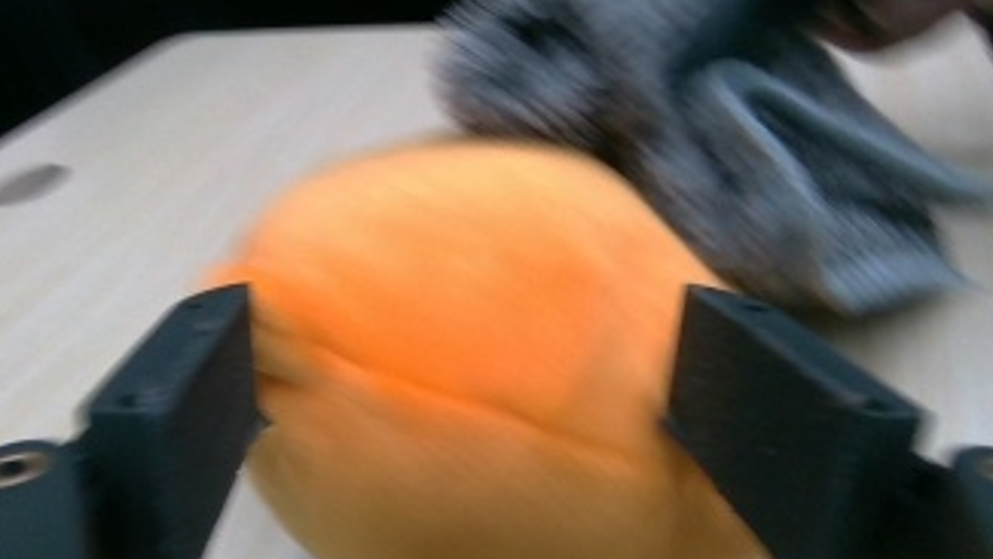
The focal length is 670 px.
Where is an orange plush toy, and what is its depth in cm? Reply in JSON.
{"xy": [465, 273], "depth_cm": 10.0}
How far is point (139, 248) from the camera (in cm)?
33.4
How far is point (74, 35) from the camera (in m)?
1.510
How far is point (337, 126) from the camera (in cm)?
40.0
